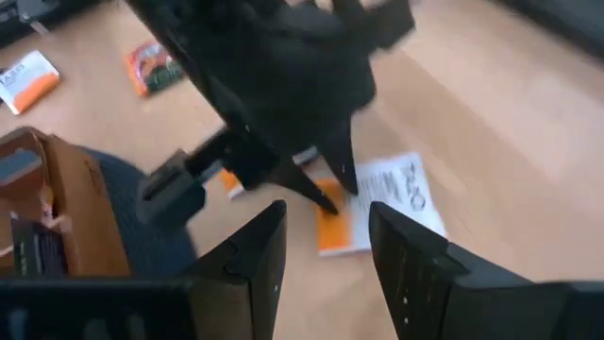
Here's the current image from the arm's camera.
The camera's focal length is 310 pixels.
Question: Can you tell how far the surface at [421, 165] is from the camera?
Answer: About 8.9in.

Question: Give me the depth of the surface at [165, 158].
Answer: About 10.8in.

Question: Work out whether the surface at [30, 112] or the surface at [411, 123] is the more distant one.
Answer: The surface at [30, 112].

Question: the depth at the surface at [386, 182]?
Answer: About 8.9in.

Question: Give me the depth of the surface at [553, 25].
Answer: About 10.1in.

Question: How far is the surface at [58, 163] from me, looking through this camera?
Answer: About 9.3in.

